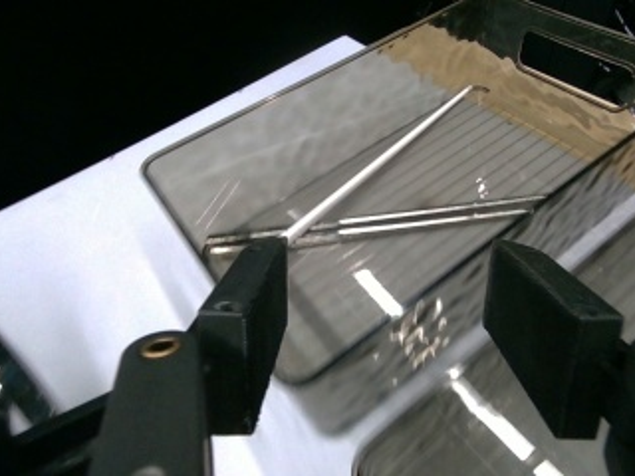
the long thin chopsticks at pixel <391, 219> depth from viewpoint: 26.9 centimeters
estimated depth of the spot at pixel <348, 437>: 19.9 centimeters
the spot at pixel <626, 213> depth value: 24.2 centimeters
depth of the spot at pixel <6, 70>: 43.7 centimeters
